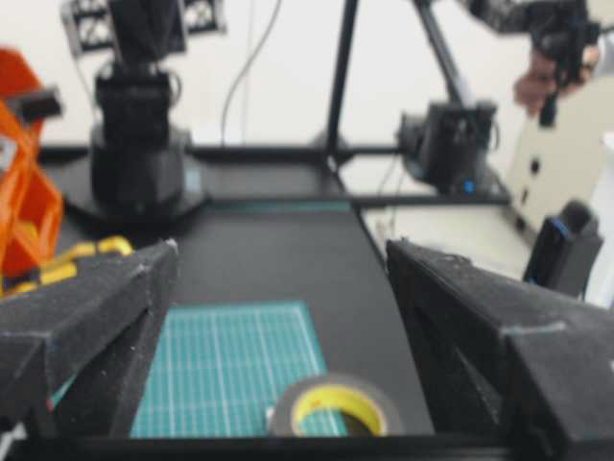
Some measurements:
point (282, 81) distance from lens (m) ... 2.1
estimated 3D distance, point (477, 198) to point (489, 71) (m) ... 1.5
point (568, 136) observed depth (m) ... 2.4
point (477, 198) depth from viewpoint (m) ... 1.0
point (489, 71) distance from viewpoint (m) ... 2.3
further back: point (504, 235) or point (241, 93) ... point (504, 235)
